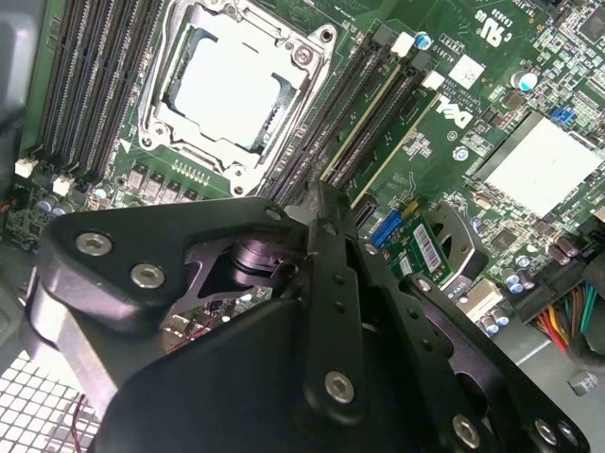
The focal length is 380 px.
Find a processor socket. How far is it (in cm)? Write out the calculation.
Position in the image: (238, 75)
Opposite edges: (153, 71), (302, 116)
Span in pixels = √((302 - 153)² + (116 - 71)²) = 156 px
Real span ≈ 7.6 cm
Depth = focal length · real span / span in pixels = 380 · 7.6 / 156 = 18.5 cm
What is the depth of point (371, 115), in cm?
19.0
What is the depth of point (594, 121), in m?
0.190
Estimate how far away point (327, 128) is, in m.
0.195
